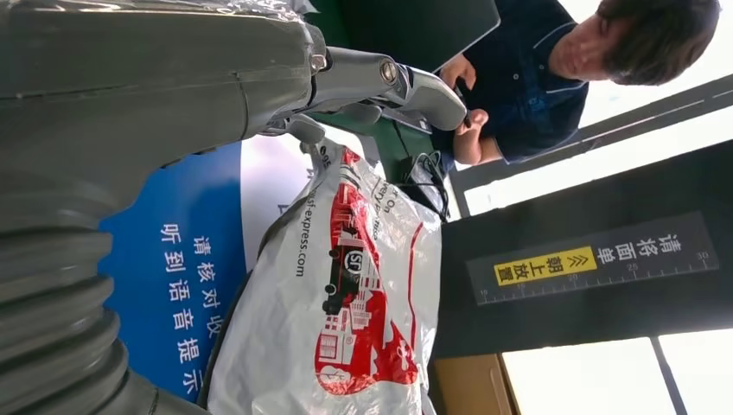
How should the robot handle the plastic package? Grip it firmly but gently by a loose edge so the plastic doesn't tear or slip.
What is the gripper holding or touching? A white and red plastic mailing bag
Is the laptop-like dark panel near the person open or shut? It looks open
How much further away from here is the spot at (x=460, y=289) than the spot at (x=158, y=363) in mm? The spot at (x=460, y=289) is farther from the camera than the spot at (x=158, y=363) by 216 millimetres.
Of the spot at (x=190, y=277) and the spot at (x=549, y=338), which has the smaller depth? Comparing how far the spot at (x=190, y=277) and the spot at (x=549, y=338) are from the camera, the nearer is the spot at (x=190, y=277).
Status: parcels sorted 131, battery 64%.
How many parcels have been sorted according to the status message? The status message says 131 parcels have been sorted.
